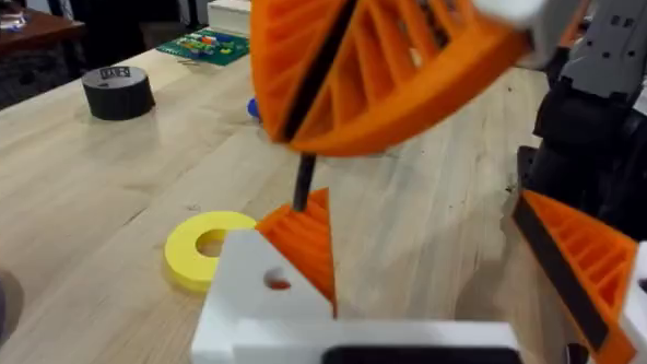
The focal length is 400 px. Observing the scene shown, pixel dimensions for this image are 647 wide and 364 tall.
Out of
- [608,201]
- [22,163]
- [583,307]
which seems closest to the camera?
[583,307]

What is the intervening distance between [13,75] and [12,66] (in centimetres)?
19.5

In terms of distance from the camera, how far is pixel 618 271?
15.1 cm

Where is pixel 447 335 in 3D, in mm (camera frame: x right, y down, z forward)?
(26, 32, 84)

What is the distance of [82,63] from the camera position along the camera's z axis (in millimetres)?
1853

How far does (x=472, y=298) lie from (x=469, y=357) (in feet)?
0.99

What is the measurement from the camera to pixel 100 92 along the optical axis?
54.4cm

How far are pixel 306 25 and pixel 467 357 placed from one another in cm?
10.2

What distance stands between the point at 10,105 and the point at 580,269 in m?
2.95

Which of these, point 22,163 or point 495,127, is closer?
point 22,163

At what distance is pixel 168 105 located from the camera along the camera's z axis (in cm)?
61.7

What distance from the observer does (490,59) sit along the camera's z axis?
9.6cm

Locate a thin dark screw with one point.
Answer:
[304,186]

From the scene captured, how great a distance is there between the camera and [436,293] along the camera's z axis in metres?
0.36

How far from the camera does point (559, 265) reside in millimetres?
168

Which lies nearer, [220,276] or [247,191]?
[220,276]

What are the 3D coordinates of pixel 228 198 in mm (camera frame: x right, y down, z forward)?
(-105, 18, 445)

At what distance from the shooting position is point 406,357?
80 mm
